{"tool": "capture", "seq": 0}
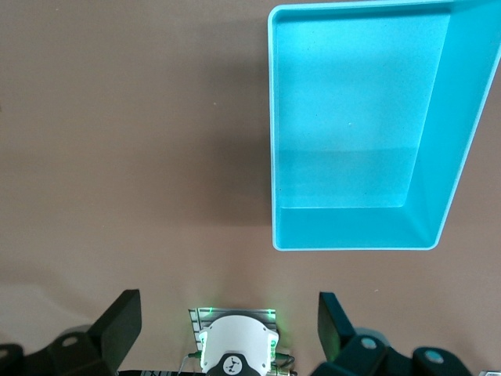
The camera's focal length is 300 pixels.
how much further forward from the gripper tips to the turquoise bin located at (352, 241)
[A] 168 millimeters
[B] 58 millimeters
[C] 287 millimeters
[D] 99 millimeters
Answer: C
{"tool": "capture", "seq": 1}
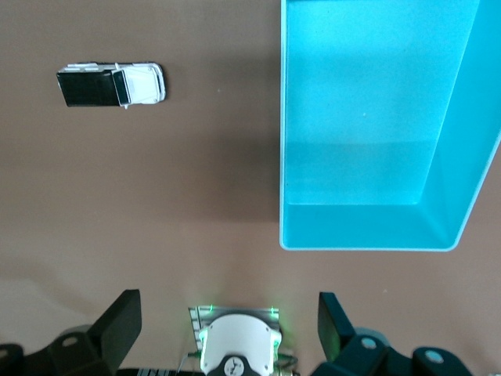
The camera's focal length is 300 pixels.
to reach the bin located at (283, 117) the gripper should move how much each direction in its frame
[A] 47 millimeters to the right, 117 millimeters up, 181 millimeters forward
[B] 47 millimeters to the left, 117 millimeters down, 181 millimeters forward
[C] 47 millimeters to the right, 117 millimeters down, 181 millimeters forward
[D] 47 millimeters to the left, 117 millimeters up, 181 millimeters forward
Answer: A
